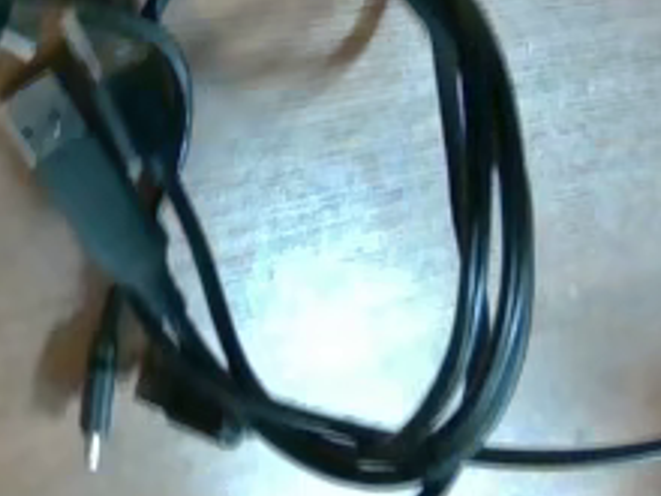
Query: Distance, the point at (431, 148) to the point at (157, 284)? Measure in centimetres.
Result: 7.4 centimetres
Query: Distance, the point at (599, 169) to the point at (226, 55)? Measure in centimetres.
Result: 11.6 centimetres
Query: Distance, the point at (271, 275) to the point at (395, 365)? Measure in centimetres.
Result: 5.3 centimetres
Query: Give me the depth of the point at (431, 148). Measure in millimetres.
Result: 226 millimetres
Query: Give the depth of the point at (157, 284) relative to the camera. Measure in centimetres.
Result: 18.8 centimetres
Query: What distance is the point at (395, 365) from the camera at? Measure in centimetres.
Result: 25.7 centimetres
